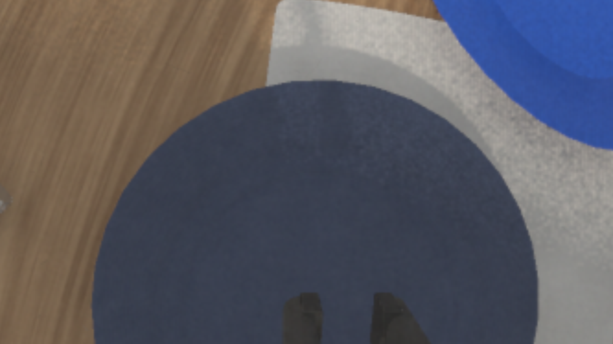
In the eye-in-hand camera, how far vertically is the plate at (x=291, y=229) from the gripper's approach line (inches)?
0.6 up
to reach the plate at (x=291, y=229) do the jaws go right? Answer yes or no.
No.
Based on this wrist cam shot, is point (x=151, y=15) left of where the TCP is now? Answer yes or no.
Yes.
Need depth of the plate at (x=291, y=229) from the camera. (in inches) Digits only.
8.8
how far forward must the claw go to be level with point (x=151, y=15)
(in inches) Digits only.
4.2
Self-check: in my camera frame, up or down to aim at point (x=151, y=15)?
up
